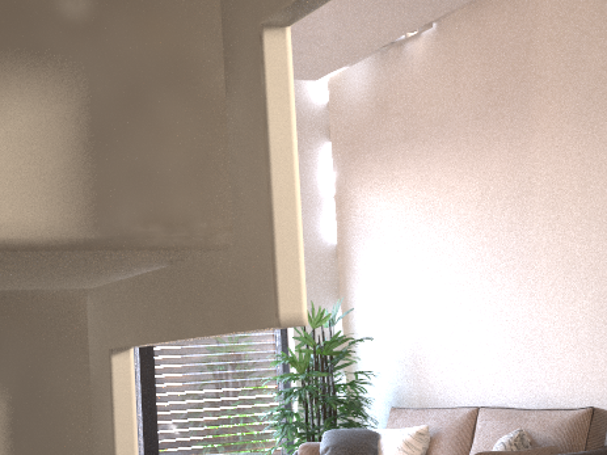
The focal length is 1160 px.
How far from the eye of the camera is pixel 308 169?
9.30 meters

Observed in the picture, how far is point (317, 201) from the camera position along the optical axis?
9.30 m

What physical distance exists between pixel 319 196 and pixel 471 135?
1.92m

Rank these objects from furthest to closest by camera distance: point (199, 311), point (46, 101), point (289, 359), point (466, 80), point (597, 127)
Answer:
1. point (289, 359)
2. point (466, 80)
3. point (597, 127)
4. point (199, 311)
5. point (46, 101)

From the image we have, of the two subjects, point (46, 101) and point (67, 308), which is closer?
point (46, 101)

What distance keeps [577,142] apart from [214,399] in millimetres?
3586

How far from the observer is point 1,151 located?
2.06ft

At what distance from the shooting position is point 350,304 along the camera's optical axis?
9136 mm

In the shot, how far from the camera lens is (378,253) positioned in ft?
28.7

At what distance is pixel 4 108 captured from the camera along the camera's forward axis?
63 cm

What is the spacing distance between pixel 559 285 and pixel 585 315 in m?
0.29

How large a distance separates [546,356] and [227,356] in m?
2.85

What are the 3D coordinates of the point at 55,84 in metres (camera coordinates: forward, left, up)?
(0.65, 0.14, 0.08)

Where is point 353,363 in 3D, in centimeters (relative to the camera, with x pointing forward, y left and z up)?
(909, -39, -107)

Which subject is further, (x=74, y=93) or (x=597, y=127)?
(x=597, y=127)

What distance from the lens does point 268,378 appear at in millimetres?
9083

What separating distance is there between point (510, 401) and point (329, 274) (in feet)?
7.74

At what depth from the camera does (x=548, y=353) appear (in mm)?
6982

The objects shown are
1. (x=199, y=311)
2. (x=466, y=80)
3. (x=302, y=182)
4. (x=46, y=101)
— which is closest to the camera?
(x=46, y=101)

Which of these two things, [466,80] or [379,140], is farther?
[379,140]

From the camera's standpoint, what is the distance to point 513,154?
7.30 m

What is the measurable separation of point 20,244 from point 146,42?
0.14 meters

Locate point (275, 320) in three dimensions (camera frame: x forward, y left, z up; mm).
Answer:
(636, 15, -51)
